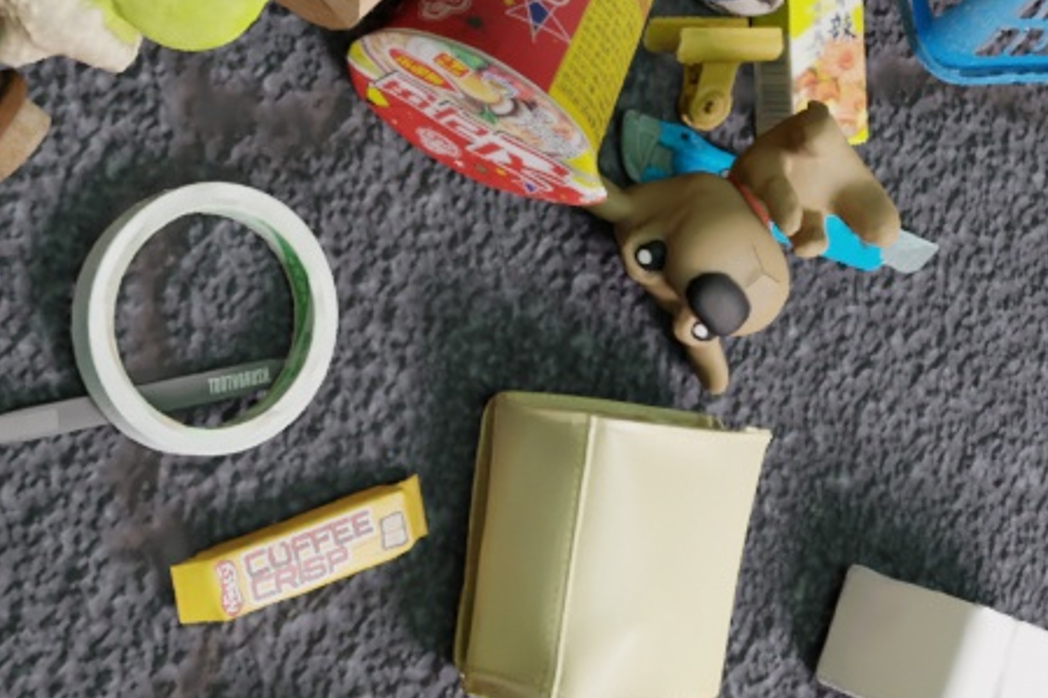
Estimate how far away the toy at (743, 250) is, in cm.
83.4
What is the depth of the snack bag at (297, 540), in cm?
77.8
